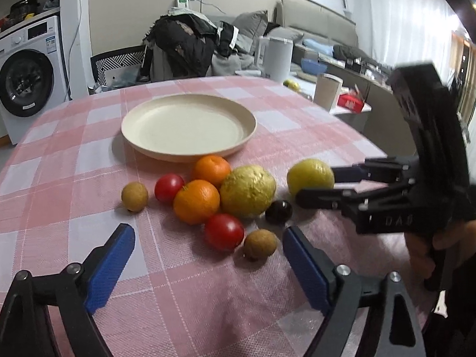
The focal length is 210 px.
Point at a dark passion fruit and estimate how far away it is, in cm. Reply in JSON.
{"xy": [278, 211], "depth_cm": 20.1}
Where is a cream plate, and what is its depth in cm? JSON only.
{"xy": [187, 126], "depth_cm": 37.1}
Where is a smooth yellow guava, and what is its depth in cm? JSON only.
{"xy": [310, 176], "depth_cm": 20.8}
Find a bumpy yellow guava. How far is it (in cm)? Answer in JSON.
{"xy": [248, 191], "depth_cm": 18.5}
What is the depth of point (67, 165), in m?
0.283
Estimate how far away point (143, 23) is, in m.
1.592
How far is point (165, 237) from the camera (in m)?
0.199
